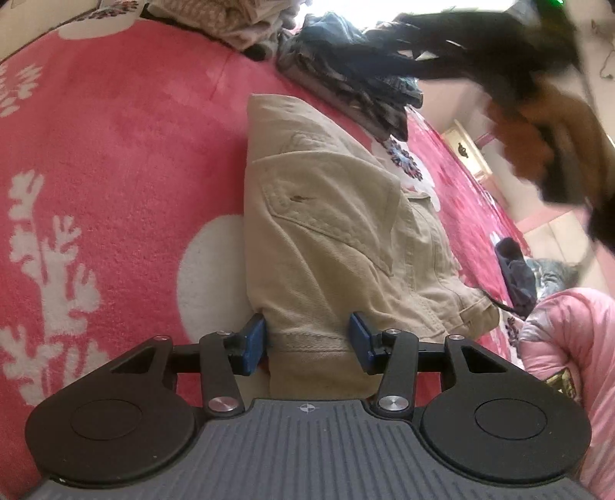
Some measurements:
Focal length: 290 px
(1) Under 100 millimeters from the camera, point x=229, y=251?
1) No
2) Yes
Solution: 1
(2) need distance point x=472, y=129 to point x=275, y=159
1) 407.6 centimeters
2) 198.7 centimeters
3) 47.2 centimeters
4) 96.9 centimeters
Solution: 2
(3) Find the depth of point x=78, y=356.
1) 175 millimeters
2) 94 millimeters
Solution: 2
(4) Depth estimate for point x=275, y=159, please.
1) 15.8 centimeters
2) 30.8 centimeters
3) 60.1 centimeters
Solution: 1
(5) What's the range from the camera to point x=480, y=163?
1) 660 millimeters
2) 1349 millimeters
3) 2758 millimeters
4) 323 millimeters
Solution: 2
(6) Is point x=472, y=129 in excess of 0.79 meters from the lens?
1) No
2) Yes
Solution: 2
